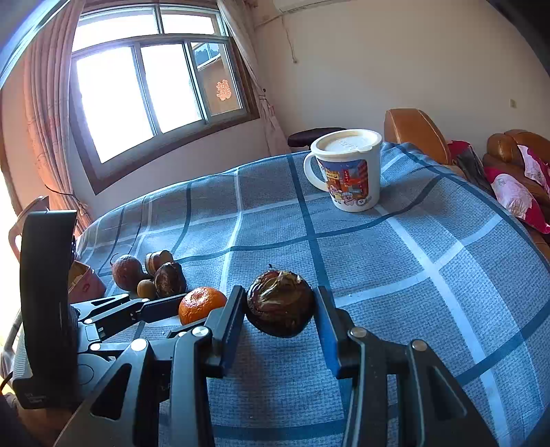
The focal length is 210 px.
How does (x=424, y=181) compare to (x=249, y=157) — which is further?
(x=249, y=157)

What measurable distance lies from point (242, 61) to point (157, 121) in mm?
1241

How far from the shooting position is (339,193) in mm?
274

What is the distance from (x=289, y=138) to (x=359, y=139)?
6.053ft

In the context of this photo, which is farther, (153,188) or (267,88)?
(267,88)

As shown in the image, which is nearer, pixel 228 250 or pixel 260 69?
pixel 228 250

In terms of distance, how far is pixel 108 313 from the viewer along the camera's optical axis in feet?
0.39

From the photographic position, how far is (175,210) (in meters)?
0.39

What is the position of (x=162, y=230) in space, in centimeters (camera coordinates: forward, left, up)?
(36.5, 22.1, 1.1)

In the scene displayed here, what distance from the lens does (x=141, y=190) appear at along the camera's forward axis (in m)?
1.17

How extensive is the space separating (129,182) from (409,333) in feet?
4.86

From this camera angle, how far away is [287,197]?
34.7 cm

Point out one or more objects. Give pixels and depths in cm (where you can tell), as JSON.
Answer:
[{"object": "mandarin", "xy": [201, 304], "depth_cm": 15.9}, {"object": "window", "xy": [148, 92]}, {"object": "dark brown wrinkled fruit", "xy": [280, 303], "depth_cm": 10.3}]

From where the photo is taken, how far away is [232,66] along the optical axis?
1654mm

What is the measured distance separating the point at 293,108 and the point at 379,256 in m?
2.45

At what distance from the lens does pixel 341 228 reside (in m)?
0.26

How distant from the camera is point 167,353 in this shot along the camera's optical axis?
2.54 inches

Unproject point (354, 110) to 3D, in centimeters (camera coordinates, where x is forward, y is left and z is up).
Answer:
(186.0, -82.7, 134.8)
